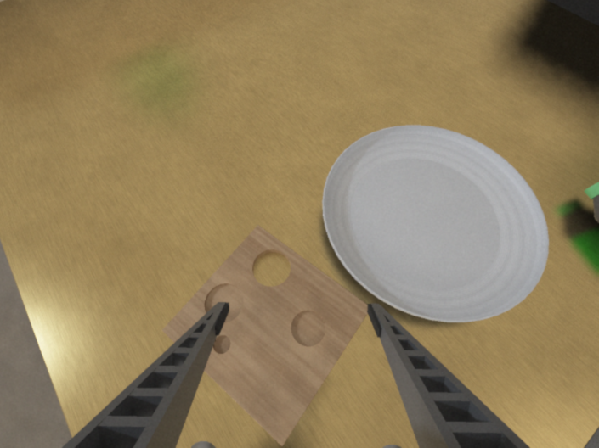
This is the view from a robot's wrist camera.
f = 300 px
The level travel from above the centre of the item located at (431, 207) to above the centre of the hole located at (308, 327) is 210 millimetres.
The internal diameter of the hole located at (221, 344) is 19 millimetres.
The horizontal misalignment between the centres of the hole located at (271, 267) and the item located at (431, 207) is 211 millimetres.
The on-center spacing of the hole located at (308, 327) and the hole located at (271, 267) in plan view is 81 millimetres.
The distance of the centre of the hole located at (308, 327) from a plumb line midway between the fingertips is 20 millimetres.
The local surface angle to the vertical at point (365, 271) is 70°.
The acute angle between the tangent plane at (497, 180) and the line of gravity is 65°.
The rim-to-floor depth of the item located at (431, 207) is 26 millimetres.
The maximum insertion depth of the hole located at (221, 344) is 6 millimetres.
